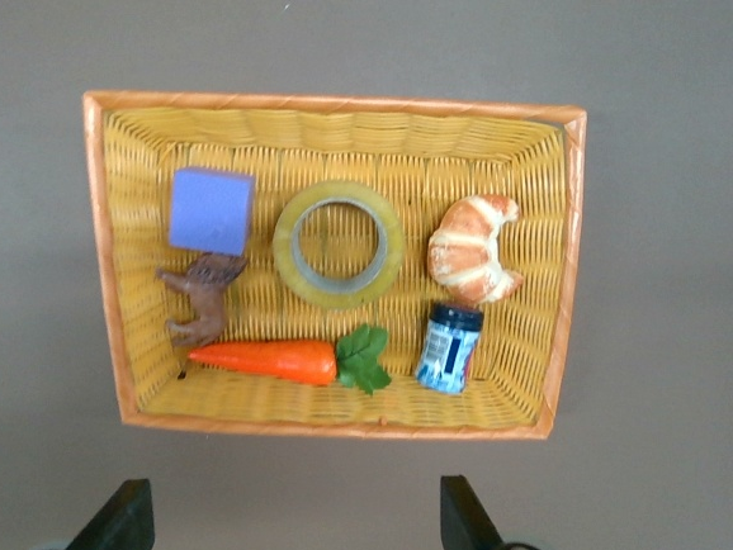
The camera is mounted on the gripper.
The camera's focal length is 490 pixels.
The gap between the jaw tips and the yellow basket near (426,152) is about 34.7cm.
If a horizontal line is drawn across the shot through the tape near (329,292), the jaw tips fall below it.
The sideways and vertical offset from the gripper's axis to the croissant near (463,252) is 12.7cm right and 7.5cm up.
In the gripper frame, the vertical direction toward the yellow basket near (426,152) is up.
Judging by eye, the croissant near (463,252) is 41.8cm from the camera.
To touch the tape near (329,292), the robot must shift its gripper 1.3cm right, 4.1cm up and 27.2cm forward.
